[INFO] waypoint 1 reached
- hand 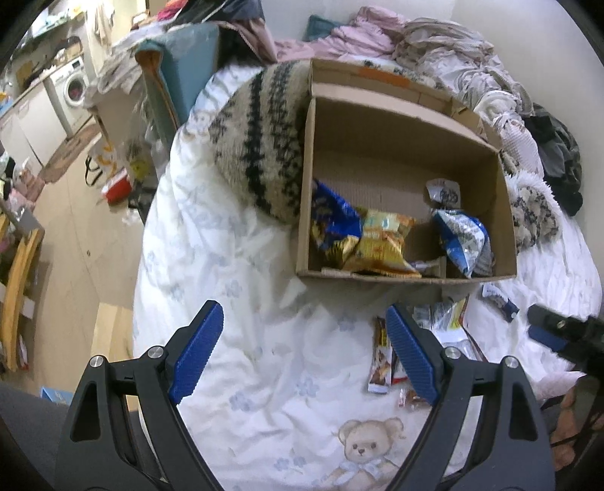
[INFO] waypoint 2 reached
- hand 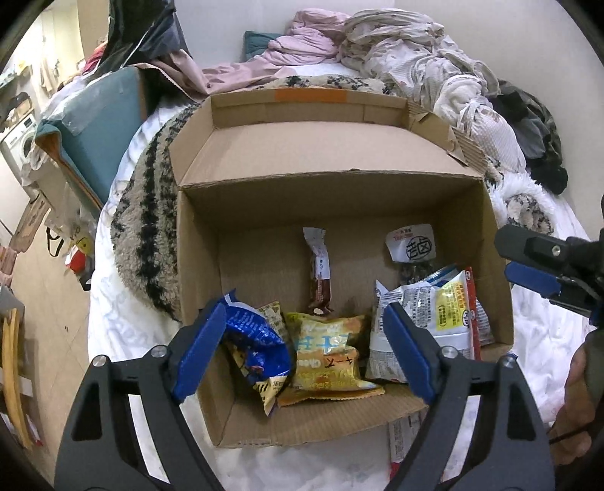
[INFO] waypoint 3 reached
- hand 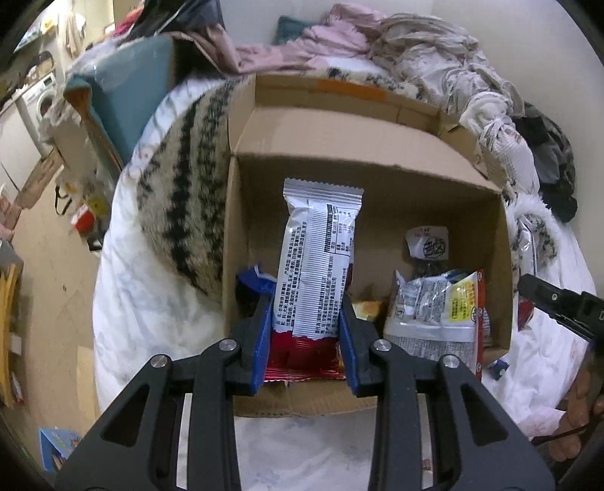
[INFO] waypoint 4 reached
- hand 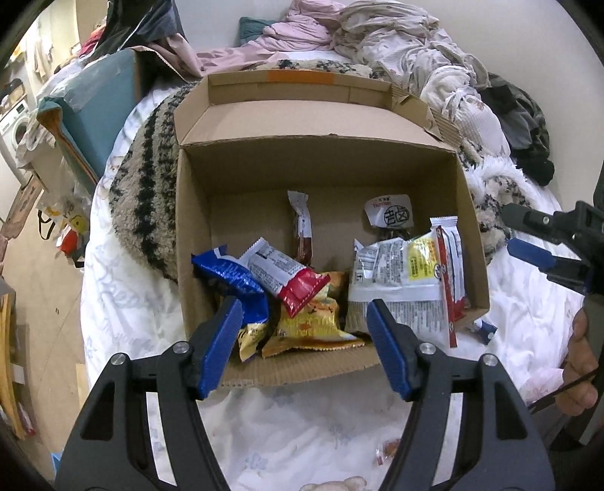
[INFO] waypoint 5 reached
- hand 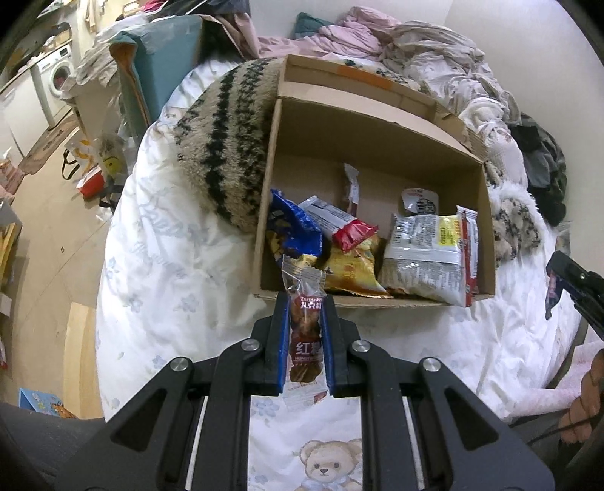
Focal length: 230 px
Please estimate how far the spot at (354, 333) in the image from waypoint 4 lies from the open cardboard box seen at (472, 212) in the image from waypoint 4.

7.0 in

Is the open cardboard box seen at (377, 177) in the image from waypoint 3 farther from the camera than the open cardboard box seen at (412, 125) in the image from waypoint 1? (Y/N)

N

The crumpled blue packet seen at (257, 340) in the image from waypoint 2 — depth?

6.4 in

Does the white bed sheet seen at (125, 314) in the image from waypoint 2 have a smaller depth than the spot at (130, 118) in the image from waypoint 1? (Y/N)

Y

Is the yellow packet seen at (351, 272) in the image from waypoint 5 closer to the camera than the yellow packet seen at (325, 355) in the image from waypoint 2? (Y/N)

N

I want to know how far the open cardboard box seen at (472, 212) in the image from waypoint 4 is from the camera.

7.9 in

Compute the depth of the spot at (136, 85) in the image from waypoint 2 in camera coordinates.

17.3 in

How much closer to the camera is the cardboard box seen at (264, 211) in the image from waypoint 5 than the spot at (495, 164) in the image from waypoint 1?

2.7 in

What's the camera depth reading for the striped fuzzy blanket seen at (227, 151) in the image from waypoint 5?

9.6 in

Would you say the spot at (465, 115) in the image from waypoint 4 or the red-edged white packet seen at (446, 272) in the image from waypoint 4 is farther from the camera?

the spot at (465, 115) in the image from waypoint 4

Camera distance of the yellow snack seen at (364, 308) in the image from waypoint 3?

7.7 in

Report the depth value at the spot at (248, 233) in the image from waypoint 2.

9.5 in

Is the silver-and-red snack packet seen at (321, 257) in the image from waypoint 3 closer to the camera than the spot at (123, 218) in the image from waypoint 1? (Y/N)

Y

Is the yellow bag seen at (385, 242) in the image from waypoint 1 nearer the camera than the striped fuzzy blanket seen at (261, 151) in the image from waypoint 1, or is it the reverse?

the yellow bag

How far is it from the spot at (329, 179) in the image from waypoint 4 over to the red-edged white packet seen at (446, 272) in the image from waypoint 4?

6.3 in

